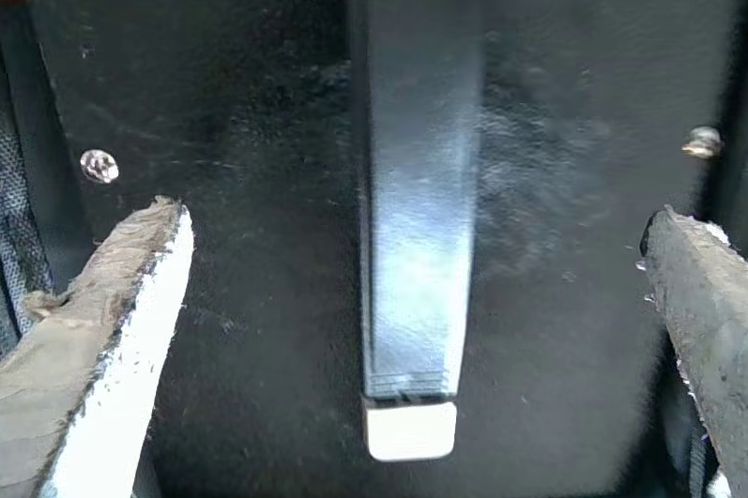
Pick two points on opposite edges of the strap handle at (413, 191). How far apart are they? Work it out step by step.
Actual size ~ 2.6 cm
Edges: (362, 193), (475, 189)
Size in the image = sqrt((475 - 362)**2 + (193 - 189)**2) = 113 px
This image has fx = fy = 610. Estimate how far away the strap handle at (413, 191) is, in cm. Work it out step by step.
Depth = focal length * actual size / size in the image = 610 * 2.6 / 113 = 14.0 cm
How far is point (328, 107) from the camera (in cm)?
14.4
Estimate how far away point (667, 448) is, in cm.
20.6
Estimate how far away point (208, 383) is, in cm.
17.4
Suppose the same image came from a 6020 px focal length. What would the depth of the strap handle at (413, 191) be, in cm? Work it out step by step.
Depth = focal length * actual size / size in the image = 6020 * 2.6 / 113 = 138.5 cm
